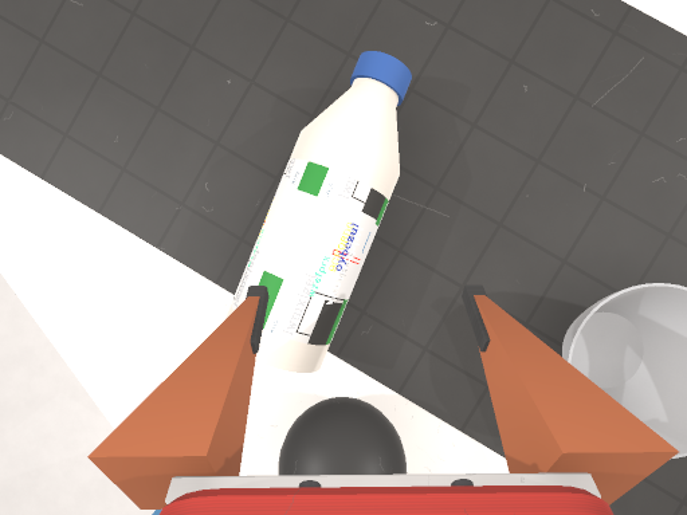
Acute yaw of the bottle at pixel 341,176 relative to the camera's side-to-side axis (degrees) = 68
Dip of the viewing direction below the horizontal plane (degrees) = 87
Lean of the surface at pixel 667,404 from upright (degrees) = 26
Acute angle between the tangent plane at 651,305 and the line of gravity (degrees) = 26
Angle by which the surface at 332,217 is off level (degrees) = 14
